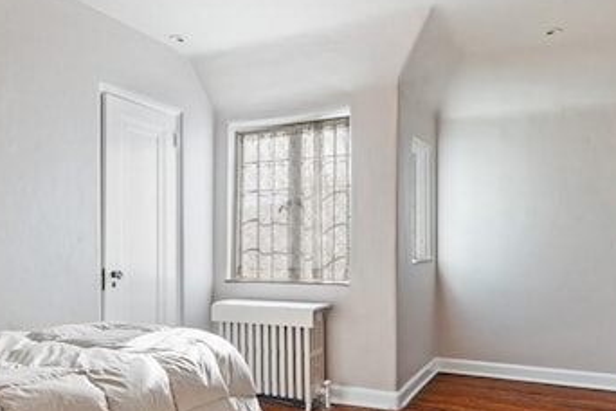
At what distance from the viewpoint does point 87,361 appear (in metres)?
1.96

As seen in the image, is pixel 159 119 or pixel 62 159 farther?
pixel 159 119

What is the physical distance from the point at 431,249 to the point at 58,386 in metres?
3.25

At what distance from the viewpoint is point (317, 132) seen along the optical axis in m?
3.81

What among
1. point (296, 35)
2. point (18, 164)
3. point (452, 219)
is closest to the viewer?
point (18, 164)

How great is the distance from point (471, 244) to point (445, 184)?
587 millimetres

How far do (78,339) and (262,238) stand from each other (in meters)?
1.81

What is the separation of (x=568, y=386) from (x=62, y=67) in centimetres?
423

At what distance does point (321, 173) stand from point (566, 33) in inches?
74.6

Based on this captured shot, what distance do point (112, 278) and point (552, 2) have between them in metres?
3.13

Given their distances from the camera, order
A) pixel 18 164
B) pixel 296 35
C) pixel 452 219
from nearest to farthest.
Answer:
pixel 18 164 → pixel 296 35 → pixel 452 219

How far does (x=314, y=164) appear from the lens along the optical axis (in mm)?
3802

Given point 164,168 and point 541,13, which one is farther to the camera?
point 164,168

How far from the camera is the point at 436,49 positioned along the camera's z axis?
3.38 metres

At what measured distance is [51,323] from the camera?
2.87 m

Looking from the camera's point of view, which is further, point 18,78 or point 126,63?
point 126,63

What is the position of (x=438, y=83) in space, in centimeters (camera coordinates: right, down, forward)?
(105, -95, 387)

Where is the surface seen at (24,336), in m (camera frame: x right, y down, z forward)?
(-1.30, 0.62, 2.36)

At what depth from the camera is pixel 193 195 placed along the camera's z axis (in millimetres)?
3936

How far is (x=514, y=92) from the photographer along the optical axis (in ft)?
12.7

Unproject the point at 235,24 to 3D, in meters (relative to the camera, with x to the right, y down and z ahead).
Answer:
(-0.45, -1.14, 3.29)

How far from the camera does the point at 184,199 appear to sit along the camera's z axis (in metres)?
3.85

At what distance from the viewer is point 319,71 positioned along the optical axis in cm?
355
